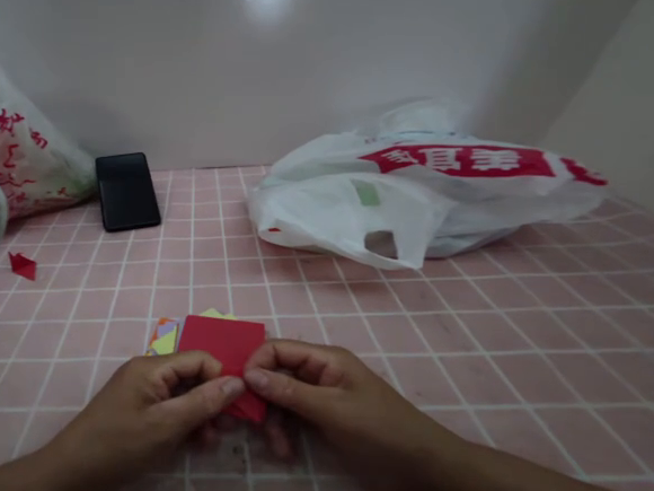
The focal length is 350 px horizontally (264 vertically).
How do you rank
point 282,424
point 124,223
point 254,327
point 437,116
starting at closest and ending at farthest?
1. point 282,424
2. point 254,327
3. point 124,223
4. point 437,116

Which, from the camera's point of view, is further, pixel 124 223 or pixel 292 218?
pixel 124 223

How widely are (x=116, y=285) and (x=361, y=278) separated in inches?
10.21

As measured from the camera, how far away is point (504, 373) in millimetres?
353

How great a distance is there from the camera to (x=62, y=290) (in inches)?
12.42

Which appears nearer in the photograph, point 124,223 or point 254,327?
point 254,327

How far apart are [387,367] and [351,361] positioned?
0.299 feet

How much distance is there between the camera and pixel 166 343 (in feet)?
0.963

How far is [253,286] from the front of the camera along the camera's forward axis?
370mm

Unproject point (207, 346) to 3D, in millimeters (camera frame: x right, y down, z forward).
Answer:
(-99, 116, 297)

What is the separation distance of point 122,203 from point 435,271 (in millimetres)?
381

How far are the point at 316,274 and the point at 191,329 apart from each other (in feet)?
0.510

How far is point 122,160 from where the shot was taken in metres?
0.446

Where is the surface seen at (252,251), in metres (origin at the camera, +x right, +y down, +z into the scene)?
(-0.084, 0.011, 0.414)

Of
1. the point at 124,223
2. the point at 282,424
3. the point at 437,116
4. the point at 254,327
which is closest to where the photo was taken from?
the point at 282,424

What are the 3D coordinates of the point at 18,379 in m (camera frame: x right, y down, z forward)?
(-0.248, 0.155, 0.238)

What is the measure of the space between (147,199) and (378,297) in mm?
316

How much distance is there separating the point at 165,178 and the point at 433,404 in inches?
19.04

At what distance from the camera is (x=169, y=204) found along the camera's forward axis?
0.467m

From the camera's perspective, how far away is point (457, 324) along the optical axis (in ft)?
1.256

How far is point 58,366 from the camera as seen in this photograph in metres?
0.255

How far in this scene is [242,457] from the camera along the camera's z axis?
24.8 cm
